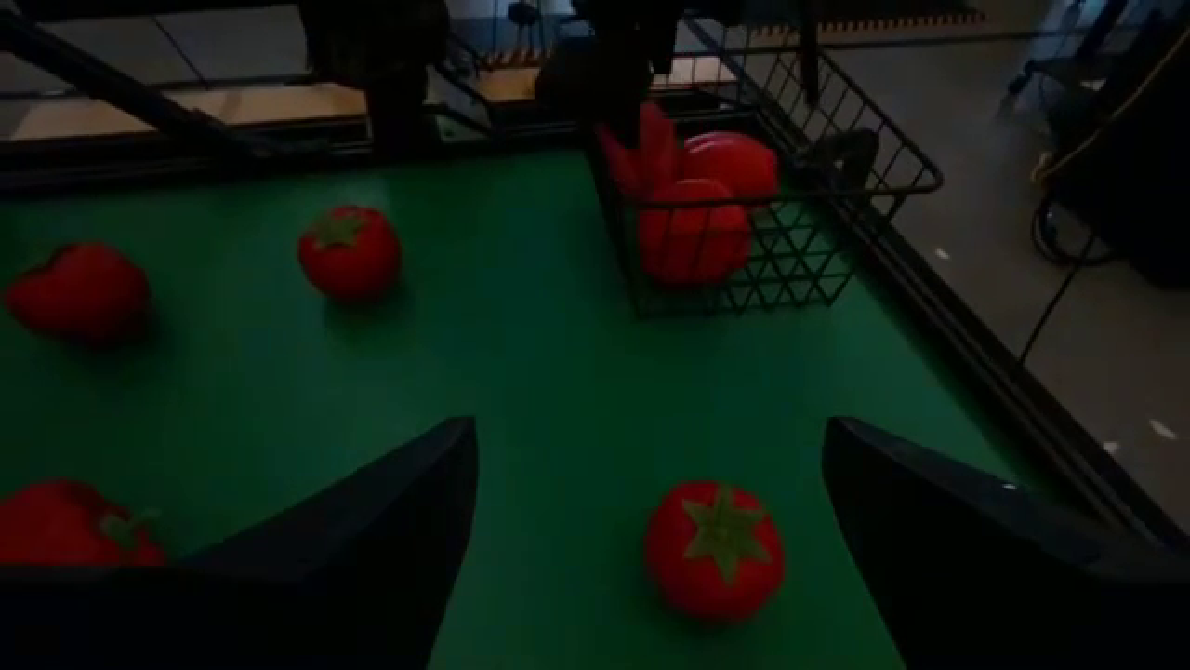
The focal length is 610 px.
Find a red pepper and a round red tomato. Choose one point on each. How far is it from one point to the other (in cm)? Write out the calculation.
Red pepper: at (64, 529), depth ≈ 27.2 cm
Round red tomato: at (713, 542), depth ≈ 28.1 cm
Difference in the image plane ≈ 29.7 cm
Depth difference = 28.1 - 27.2 = 0.9 cm
Straight-line distance = √(difference in the image plane² + depth difference²) = √(29.7² + 0.9²) = 29.7 cm
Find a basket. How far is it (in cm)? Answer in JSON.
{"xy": [774, 263], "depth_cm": 50.8}
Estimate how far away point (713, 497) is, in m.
0.296
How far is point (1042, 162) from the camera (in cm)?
233.8
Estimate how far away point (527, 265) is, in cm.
49.6
